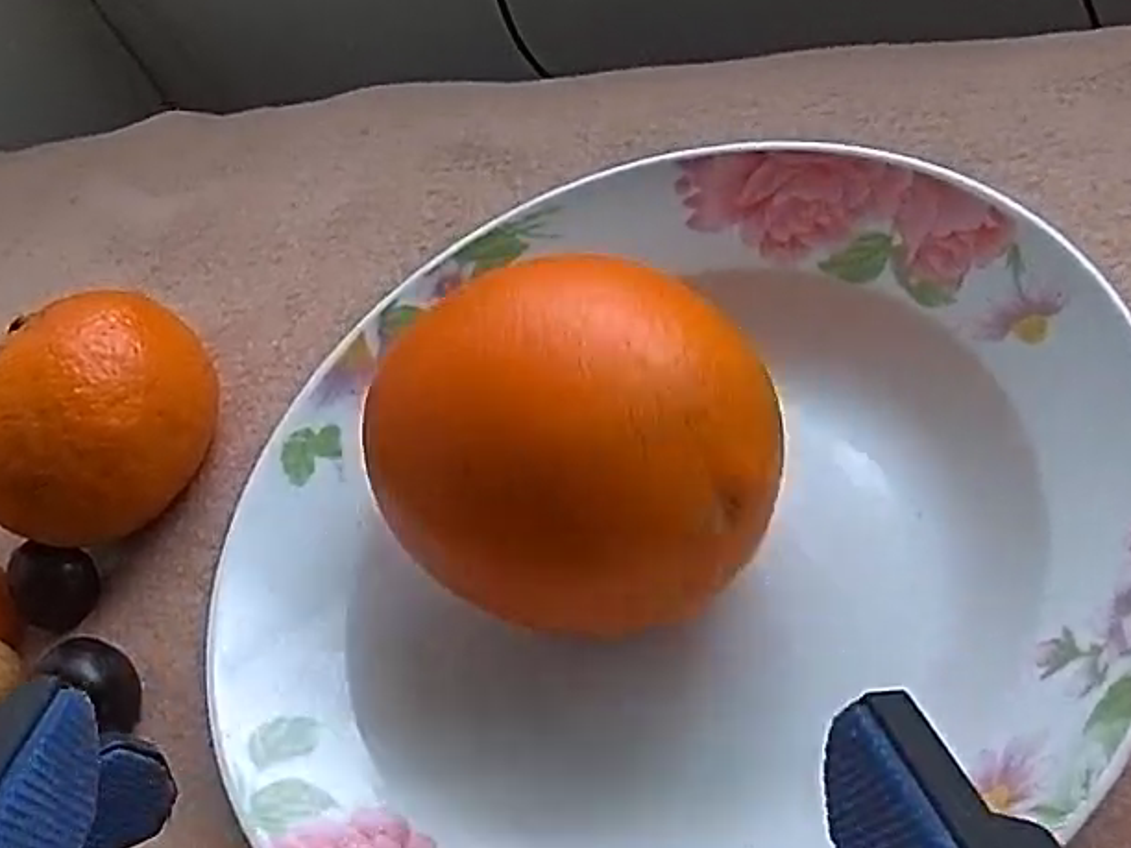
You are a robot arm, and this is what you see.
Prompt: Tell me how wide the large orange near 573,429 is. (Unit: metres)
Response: 0.067

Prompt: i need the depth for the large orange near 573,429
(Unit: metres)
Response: 0.165

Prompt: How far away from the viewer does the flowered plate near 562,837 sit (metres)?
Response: 0.179

